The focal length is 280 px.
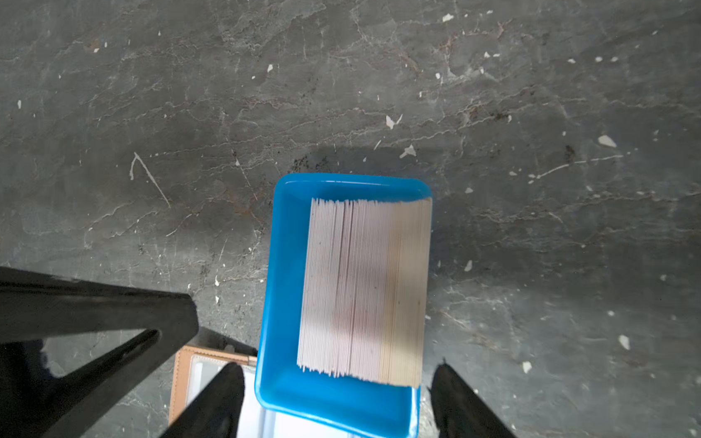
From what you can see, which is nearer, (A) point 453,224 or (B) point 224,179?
(A) point 453,224

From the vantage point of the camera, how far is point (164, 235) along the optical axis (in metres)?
0.245

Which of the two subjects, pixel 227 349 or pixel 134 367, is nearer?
pixel 134 367

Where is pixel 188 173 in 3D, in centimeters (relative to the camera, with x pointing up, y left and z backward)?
(3.8, 14.4, -24.4)

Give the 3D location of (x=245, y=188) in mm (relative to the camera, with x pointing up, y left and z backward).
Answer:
(23, 87, -228)

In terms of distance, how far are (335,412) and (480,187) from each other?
15.6 centimetres

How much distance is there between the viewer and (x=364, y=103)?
0.208m

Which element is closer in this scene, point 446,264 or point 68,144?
point 446,264

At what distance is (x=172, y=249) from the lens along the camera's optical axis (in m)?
0.242

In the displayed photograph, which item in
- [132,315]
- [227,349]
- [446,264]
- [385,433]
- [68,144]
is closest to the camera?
[132,315]

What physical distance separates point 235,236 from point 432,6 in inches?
8.64

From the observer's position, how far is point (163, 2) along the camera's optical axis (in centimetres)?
26.7

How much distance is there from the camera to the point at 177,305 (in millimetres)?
124

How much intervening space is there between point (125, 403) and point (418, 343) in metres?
0.272

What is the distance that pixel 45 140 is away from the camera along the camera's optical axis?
0.297m

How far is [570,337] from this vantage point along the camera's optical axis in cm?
16.7

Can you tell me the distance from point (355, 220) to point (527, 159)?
0.118m

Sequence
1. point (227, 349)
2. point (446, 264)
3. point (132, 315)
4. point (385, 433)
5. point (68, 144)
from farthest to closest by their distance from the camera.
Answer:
point (68, 144) > point (227, 349) > point (446, 264) > point (385, 433) > point (132, 315)

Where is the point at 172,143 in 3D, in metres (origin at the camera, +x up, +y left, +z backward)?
(0.065, 0.163, -0.250)

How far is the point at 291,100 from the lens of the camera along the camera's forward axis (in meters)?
0.223

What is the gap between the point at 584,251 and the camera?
16.8cm

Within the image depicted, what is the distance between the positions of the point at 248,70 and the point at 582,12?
0.784ft

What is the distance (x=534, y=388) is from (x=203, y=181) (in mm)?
277
